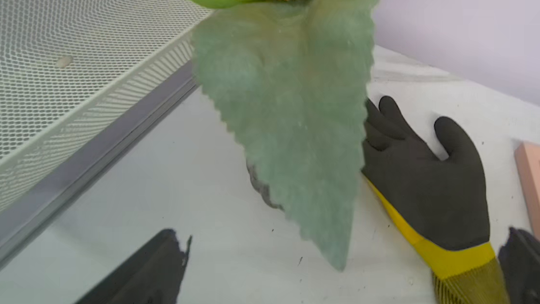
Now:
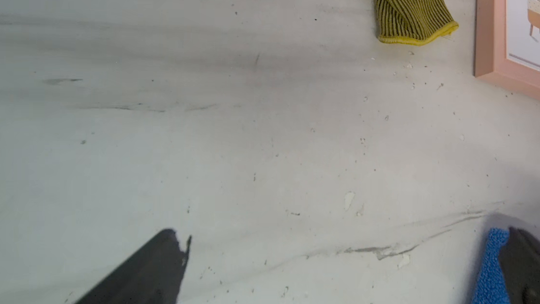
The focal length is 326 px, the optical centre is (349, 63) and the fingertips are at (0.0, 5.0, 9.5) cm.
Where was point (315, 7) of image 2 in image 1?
[377, 300]
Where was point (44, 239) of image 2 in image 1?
out of view
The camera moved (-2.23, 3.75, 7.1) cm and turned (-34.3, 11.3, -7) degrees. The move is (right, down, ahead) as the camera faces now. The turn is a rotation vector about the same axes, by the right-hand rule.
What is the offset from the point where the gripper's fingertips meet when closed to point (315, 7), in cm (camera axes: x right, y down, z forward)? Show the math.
Match in image 1: (377, 300)
Lens distortion: small, but non-square pixels can throw off triangulation
Depth by eye ~ 24.4 cm
Right of the camera ~ -2.6 cm
Down from the camera ~ -3.9 cm
From the fingertips = (right, down, depth) - fingertips = (-2.6, -3.9, 24.4) - (0.0, 5.0, 9.5) = (-2.6, -8.9, 14.9) cm
Would the fingertips close on that exact spot? no
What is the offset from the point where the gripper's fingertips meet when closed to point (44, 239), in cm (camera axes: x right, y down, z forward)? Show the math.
Match in image 1: out of view, so can't triangulate
Depth by eye ~ 16.0 cm
Right of the camera ~ -15.1 cm
Down from the camera ~ 8.1 cm
From the fingertips = (right, down, depth) - fingertips = (-15.1, 8.1, 16.0) - (0.0, 5.0, 9.5) = (-15.1, 3.1, 6.5) cm
Would the fingertips close on that exact spot? no
